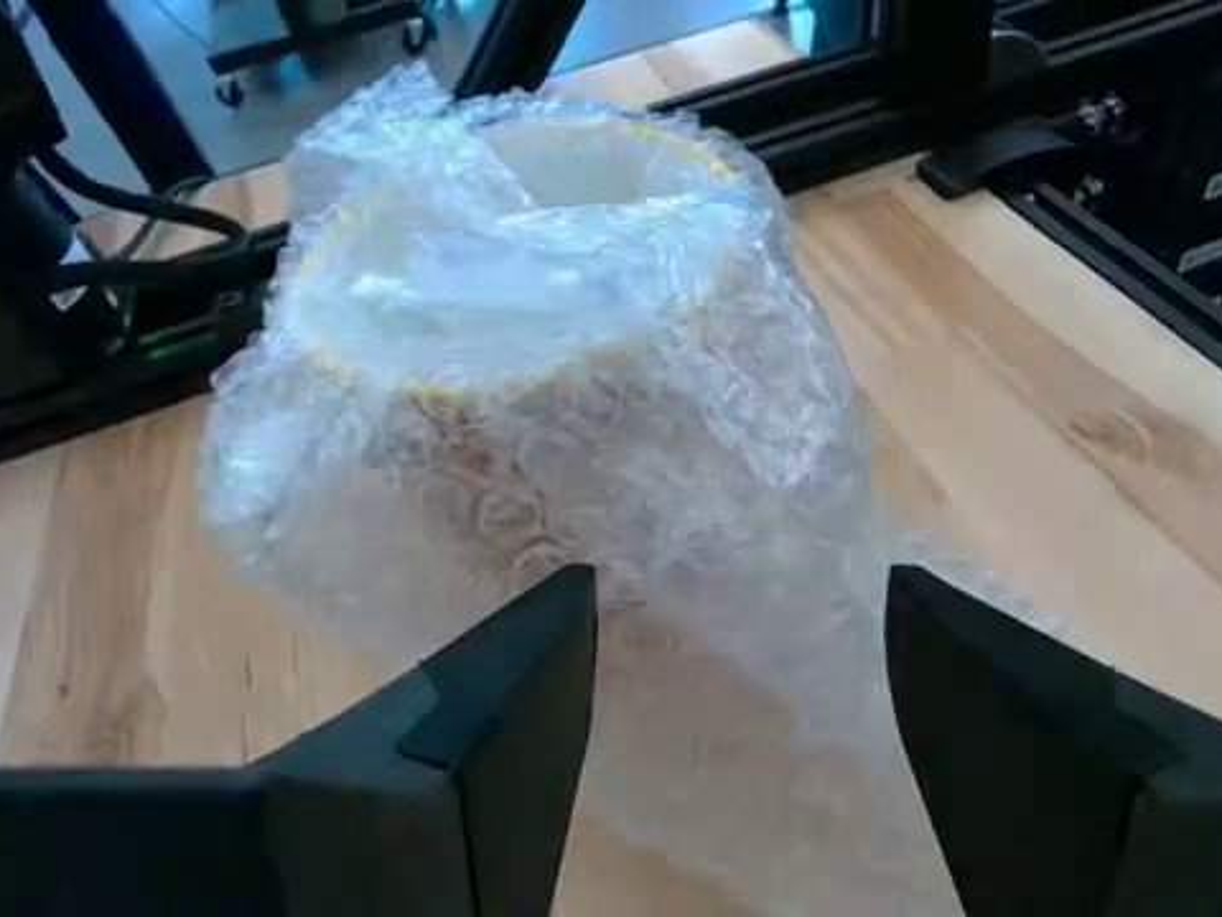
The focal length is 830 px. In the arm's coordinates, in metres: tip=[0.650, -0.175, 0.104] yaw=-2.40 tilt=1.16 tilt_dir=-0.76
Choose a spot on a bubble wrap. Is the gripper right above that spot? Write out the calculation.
Bubble wrap: pixel (596, 278)
Going straight down, the gripper lands at: (794, 871)
Gap right in the image ≈ -0.020 m
Gap up in the image ≈ 0.058 m
Image right, in the arm's axes = (cos(yaw), sin(yaw)) = (cos(-2.40), sin(-2.40)) = (-0.737, -0.675)
Image up, in the arm's axes = (-sin(yaw), cos(yaw)) = (0.675, -0.737)
Move = gap right × image right + gap up × image up = -0.020 × (-0.737, -0.675) + 0.058 × (0.675, -0.737) = (0.054, -0.029) m
Target = tip + move = (0.650, -0.175) + (0.054, -0.029) = (0.704, -0.204) m
Length of the move = √(0.054² + (-0.029)²) = 0.061 m
Lined up (within 0.02 m)? 0.061 ≥ 0.02, so no
